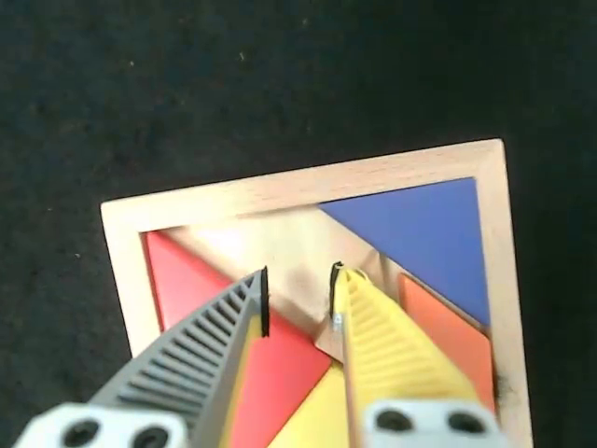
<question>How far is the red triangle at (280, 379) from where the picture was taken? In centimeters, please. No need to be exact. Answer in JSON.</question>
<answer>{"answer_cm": 14}</answer>
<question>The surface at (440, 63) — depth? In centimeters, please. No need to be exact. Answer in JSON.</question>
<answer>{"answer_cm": 13}</answer>
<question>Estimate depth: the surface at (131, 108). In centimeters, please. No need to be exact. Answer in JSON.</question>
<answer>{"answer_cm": 13}</answer>
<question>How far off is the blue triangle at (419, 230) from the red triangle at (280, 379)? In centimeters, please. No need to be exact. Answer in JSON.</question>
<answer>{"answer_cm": 7}</answer>
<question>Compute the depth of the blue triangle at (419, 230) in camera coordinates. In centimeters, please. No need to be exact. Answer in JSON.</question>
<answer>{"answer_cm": 13}</answer>
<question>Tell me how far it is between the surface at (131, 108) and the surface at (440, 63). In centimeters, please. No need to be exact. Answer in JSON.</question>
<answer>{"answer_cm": 9}</answer>
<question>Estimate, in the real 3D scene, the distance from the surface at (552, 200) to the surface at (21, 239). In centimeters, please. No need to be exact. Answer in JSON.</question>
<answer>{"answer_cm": 17}</answer>
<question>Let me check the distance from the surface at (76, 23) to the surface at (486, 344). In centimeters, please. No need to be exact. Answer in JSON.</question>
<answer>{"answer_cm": 16}</answer>
